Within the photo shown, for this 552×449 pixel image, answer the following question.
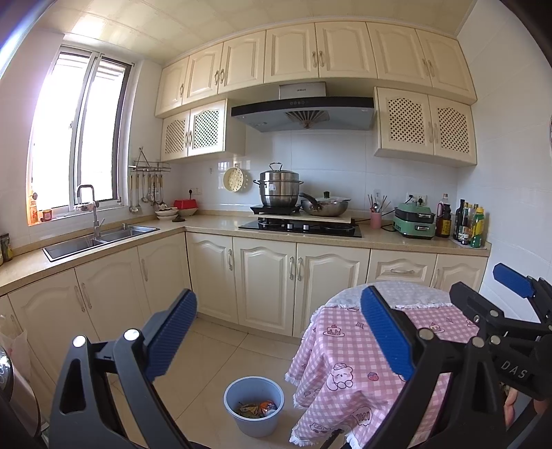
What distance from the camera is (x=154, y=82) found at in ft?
4.595

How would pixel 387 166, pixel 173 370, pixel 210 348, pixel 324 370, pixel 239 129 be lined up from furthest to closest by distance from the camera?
1. pixel 239 129
2. pixel 387 166
3. pixel 210 348
4. pixel 173 370
5. pixel 324 370

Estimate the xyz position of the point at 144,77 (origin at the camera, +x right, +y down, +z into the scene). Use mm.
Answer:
(-1227, -1406, 1268)

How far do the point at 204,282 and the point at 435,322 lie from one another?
142.5cm

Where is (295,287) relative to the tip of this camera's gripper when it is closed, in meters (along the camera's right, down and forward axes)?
(0.107, 0.297, 1.096)

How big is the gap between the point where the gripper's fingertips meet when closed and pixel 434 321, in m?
0.612

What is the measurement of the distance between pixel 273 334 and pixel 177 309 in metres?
1.456

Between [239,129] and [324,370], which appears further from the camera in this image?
[239,129]

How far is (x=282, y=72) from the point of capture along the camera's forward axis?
1.120m

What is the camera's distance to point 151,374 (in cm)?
6.1

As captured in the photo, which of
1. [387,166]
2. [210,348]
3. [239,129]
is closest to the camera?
[210,348]

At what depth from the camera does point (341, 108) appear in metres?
1.047

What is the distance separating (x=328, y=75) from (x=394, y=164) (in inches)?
32.28

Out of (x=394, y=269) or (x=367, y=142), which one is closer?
(x=394, y=269)

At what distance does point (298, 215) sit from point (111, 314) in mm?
1286

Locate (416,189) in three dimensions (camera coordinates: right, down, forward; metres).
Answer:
(1.064, -0.316, 1.364)

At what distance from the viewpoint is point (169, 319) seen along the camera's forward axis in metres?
0.084

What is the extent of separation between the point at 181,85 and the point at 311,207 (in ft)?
5.014

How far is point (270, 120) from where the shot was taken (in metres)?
1.365

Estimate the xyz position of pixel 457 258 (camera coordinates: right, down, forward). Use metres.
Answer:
(1.009, 0.157, 0.871)

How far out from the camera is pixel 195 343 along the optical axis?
128.2cm

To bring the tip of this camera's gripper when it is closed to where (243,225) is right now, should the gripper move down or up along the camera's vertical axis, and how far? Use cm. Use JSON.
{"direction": "up", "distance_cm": 7.5}

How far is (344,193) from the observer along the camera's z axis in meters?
1.561

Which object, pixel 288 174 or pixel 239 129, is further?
pixel 239 129

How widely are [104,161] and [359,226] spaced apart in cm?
210.5

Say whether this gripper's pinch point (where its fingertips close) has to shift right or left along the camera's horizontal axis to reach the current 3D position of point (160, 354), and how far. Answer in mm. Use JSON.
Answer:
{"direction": "left", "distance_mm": 51}

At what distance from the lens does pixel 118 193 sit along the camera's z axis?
1411 mm
